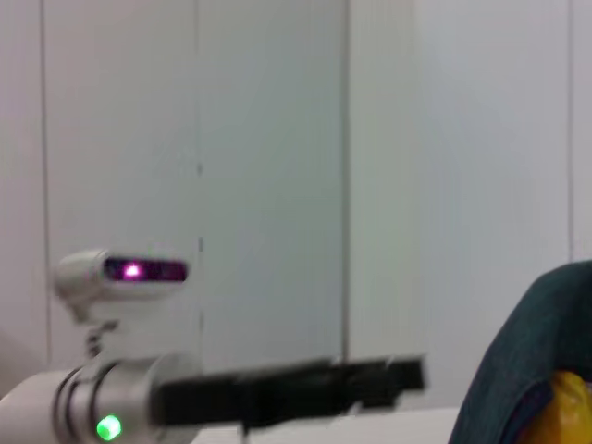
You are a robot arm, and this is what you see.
Depth to point 402,104, please. (Unit: centimetres)
95.6 cm.
I'd like to know the distance between point 395,340 and point 478,161. (Unit: centimetres)
42.4 cm.
What's the range from the camera to point 395,340 in centimetres?
104.2 cm.
Is point 478,161 less than 59 cm from the camera?
No.
